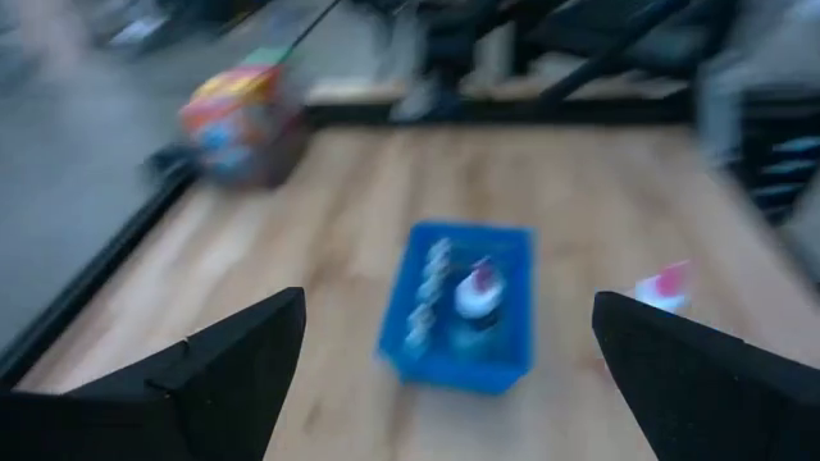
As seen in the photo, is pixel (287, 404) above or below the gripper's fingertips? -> Below.
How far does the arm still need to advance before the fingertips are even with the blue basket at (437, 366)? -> Approximately 164 mm.
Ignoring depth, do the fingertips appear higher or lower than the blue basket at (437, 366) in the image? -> Higher.
